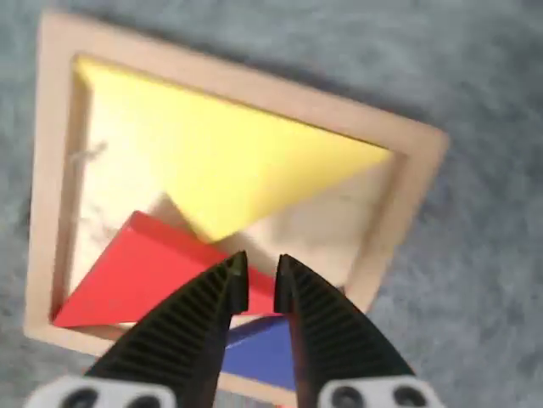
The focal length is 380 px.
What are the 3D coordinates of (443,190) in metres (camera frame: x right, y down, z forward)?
(0.058, -0.005, 0.136)

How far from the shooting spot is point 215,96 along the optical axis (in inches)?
4.73

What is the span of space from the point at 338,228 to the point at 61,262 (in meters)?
0.105

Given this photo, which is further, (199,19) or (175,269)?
(175,269)

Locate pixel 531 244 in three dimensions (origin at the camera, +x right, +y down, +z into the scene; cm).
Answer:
(9.4, 1.5, 14.4)

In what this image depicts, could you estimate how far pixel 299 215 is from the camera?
139mm

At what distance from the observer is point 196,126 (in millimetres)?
124

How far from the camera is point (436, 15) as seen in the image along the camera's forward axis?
0.374 ft

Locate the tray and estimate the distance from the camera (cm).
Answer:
(254, 81), 11.5 cm

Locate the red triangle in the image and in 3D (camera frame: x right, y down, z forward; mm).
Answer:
(136, 280), at (-53, 28, 141)

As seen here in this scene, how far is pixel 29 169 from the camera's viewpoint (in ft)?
0.437

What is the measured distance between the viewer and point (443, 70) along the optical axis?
120 millimetres

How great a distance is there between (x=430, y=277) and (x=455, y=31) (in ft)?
0.289

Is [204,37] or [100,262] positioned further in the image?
[100,262]

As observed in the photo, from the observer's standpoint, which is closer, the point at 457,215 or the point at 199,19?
the point at 199,19

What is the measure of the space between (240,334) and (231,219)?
5.2 centimetres

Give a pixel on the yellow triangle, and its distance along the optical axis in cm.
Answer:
(212, 152), 12.8 cm

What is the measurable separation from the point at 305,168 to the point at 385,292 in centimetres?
6.3

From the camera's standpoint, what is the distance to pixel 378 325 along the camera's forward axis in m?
0.161

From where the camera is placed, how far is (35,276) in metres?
0.143
